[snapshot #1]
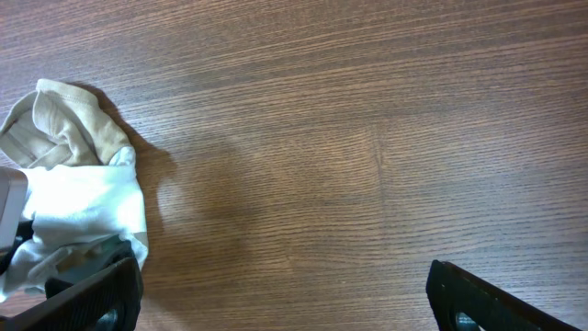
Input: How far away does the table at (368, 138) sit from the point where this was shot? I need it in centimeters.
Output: 22 centimetres.
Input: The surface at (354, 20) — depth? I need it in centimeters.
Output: 22 centimetres.
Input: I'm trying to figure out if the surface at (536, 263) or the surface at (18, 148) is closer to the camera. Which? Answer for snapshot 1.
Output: The surface at (536, 263).
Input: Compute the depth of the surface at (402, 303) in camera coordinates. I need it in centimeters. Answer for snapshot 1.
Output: 22 centimetres.
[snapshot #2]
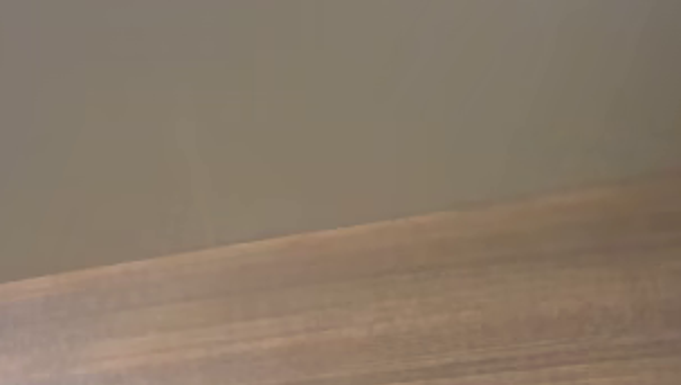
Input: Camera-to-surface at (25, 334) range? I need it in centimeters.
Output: 59 centimetres.
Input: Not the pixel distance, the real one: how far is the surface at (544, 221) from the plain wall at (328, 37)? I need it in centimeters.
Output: 22 centimetres.
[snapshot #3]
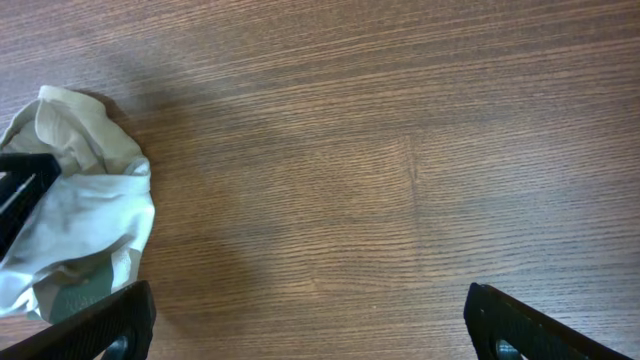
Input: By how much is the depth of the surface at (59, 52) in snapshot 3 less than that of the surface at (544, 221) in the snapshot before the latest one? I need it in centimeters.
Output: 32 centimetres.
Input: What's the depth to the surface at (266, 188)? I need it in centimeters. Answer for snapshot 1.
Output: 23 centimetres.
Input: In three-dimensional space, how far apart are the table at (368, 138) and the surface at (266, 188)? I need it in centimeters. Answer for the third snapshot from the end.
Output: 8 centimetres.
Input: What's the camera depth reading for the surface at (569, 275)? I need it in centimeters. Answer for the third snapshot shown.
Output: 21 centimetres.
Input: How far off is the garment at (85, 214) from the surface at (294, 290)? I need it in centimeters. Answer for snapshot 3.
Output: 15 centimetres.
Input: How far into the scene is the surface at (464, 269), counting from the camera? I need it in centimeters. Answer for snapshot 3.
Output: 22 centimetres.
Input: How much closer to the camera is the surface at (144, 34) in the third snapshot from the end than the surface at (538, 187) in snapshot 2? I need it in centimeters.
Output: 37 centimetres.
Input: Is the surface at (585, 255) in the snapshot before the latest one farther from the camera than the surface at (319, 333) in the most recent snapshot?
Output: Yes.
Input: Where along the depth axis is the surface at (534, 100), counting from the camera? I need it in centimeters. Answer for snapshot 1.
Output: 21 centimetres.
